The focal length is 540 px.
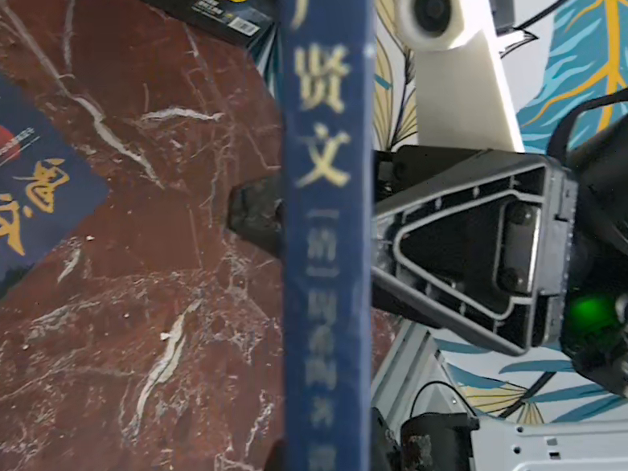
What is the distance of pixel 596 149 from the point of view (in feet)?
0.830

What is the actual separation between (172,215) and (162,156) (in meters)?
0.063

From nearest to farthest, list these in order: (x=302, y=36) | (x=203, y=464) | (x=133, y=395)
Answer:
(x=302, y=36) → (x=133, y=395) → (x=203, y=464)

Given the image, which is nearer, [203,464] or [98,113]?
[203,464]

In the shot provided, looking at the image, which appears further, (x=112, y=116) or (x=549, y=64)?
(x=549, y=64)

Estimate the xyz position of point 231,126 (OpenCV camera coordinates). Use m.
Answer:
(-0.102, -0.130, 0.663)

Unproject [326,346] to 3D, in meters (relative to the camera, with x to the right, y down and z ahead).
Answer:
(0.001, 0.010, 0.058)

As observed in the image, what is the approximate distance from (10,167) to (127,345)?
0.517 feet

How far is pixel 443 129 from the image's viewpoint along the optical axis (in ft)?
0.770

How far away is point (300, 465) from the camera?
2.45 inches

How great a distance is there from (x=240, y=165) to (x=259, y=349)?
8.10 inches

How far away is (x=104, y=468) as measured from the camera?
0.410 meters

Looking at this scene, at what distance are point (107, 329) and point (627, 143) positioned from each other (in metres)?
0.381

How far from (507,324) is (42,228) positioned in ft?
1.138

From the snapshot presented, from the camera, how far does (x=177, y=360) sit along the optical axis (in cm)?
48.3

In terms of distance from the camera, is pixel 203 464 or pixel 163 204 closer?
pixel 203 464

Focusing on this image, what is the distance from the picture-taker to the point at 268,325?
0.588 m

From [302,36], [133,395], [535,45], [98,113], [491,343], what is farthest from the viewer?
[535,45]

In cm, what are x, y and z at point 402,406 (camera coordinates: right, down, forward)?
(11.4, 19.9, 72.7)

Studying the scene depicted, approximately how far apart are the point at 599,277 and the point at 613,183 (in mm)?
64

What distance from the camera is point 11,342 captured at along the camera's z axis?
1.270 ft

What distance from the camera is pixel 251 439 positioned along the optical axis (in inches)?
20.46

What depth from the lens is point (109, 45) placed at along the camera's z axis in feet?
1.801
